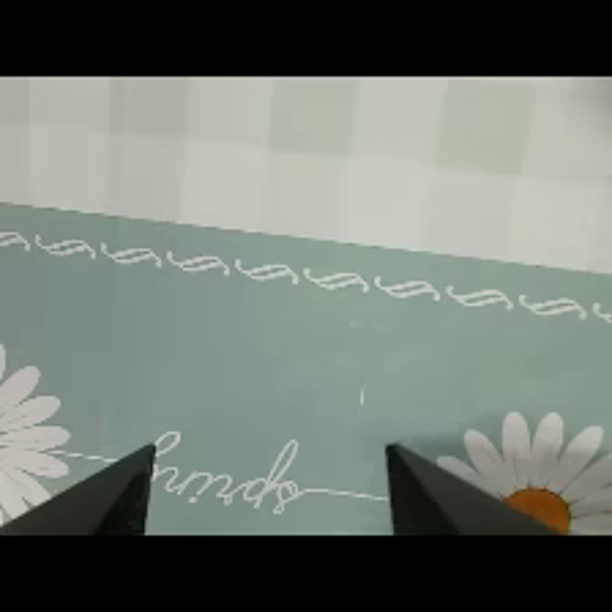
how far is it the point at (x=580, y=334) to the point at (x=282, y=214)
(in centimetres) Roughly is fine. 16
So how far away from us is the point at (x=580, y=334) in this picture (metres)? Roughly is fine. 0.32
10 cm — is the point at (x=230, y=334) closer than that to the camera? Nope
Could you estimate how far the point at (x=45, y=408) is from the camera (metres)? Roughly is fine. 0.36
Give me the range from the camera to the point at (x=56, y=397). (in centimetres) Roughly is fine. 36
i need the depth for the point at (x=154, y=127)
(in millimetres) 314
